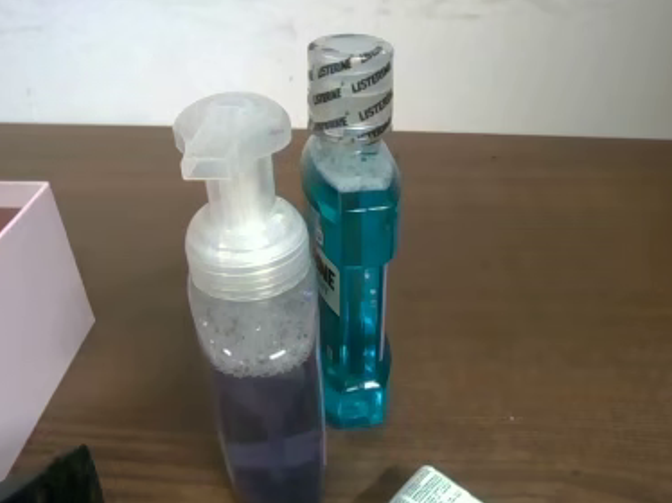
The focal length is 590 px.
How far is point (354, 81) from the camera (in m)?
0.20
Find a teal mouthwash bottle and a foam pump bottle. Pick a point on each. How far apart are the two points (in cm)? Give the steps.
Teal mouthwash bottle: pixel (349, 160), depth ≈ 21.4 cm
Foam pump bottle: pixel (252, 295), depth ≈ 18.4 cm
Difference in the image plane ≈ 5.6 cm
Depth difference = 21.4 - 18.4 = 3.0 cm
Total distance = √(difference in the image plane² + depth difference²) = √(5.6² + 3.0²) = 6.4 cm
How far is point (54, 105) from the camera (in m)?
0.59
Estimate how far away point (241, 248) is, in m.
0.18
